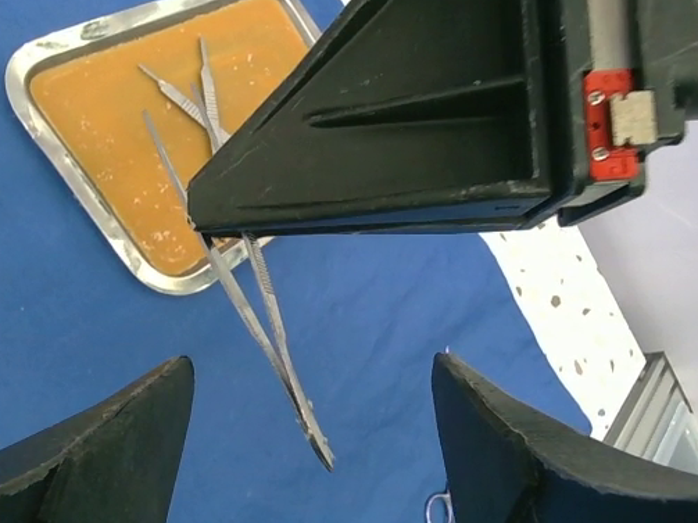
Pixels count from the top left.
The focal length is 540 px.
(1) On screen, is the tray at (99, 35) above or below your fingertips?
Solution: above
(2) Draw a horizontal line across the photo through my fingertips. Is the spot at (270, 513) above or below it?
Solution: below
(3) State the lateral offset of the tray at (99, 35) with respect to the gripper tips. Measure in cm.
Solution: 15.4cm to the left
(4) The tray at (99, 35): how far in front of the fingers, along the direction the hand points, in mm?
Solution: 279mm
